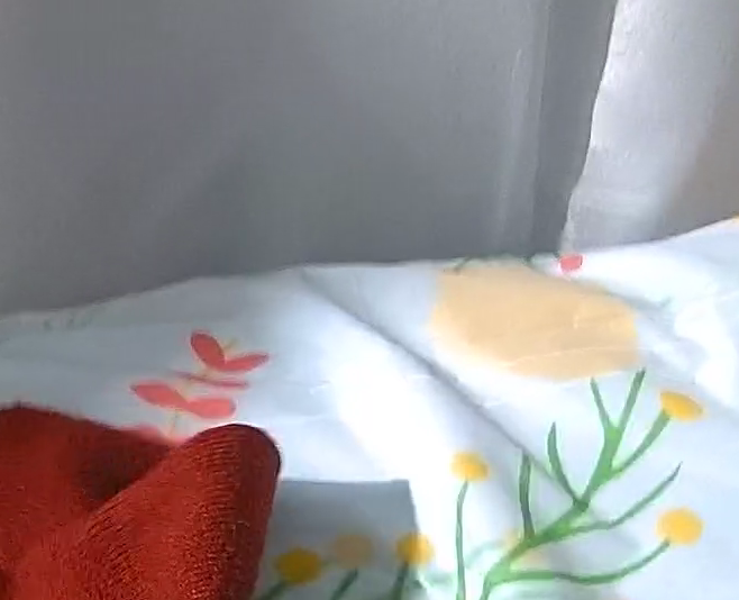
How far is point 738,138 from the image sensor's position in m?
0.344

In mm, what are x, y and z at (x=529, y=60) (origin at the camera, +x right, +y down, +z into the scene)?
(66, -96, 321)

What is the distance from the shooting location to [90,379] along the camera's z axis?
0.237 meters

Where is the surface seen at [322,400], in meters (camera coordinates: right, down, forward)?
(-0.013, 0.028, 0.229)

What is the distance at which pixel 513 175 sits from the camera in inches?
13.69

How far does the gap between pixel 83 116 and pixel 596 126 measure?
0.693 ft

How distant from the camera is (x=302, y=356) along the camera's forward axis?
24.4cm

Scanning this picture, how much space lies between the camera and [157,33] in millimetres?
271

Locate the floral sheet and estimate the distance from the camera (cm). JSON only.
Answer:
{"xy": [682, 516], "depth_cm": 19.6}

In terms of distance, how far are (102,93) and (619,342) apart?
18.6 cm

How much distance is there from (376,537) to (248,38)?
182 mm

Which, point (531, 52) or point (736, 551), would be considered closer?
point (736, 551)

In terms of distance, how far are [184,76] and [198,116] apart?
1.5 cm

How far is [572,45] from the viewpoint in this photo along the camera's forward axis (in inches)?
12.82

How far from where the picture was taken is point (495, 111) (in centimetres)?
33.1

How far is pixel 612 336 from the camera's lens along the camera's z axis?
248mm

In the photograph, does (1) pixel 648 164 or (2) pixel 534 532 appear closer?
(2) pixel 534 532

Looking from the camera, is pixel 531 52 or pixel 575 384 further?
pixel 531 52
